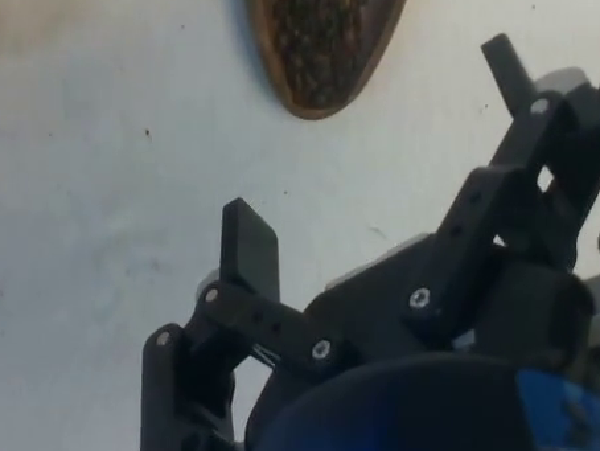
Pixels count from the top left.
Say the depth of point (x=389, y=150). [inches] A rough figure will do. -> 17 in
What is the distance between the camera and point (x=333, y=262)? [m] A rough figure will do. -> 0.48 m
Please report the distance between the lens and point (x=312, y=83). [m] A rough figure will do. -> 0.39 m
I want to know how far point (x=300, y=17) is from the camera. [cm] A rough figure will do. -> 38 cm
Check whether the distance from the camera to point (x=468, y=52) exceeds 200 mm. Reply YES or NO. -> YES
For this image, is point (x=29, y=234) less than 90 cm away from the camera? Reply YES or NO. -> YES
